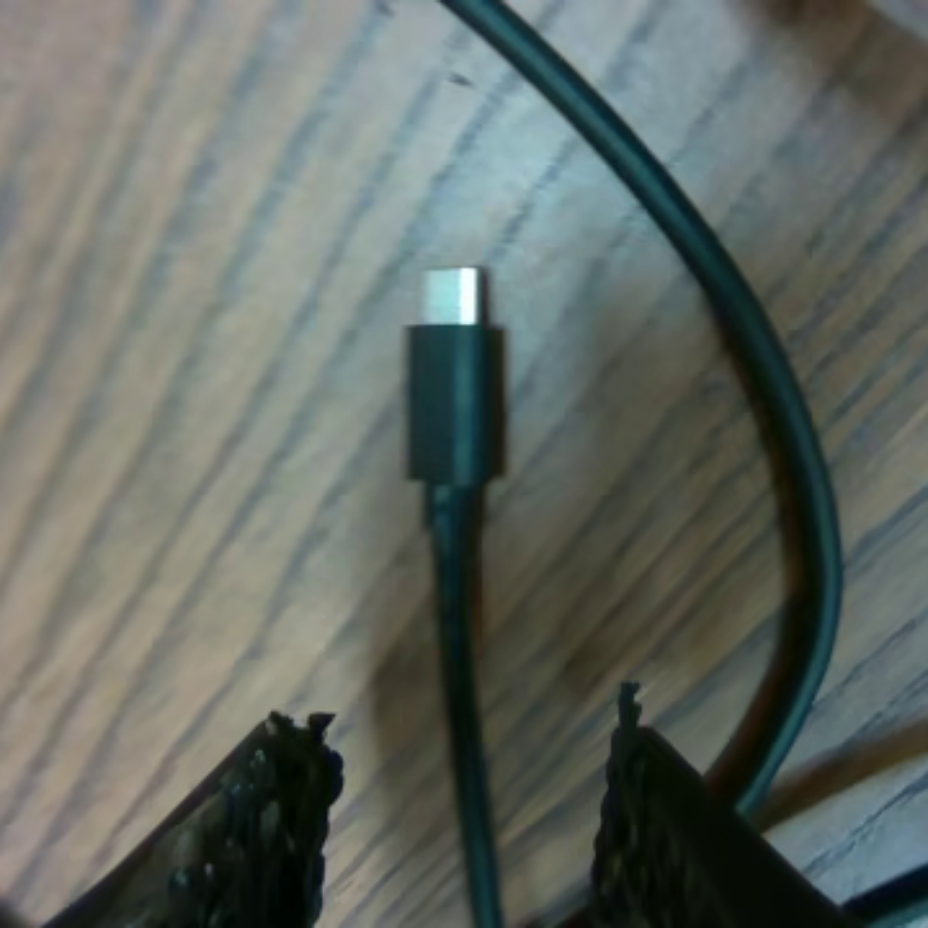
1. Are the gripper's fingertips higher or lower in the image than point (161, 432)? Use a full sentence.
In the image, the gripper's fingertips appear lower than point (161, 432).
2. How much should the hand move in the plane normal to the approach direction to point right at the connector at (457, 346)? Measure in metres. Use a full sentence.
To line the gripper up with the connector at (457, 346) in its own frame, it should move 0.002 metres to the left and 0.040 metres up.
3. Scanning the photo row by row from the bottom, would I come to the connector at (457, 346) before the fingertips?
No.
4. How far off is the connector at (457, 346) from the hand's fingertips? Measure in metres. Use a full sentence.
The Euclidean distance from the gripper fingertips to the connector at (457, 346) is 0.050 metres.
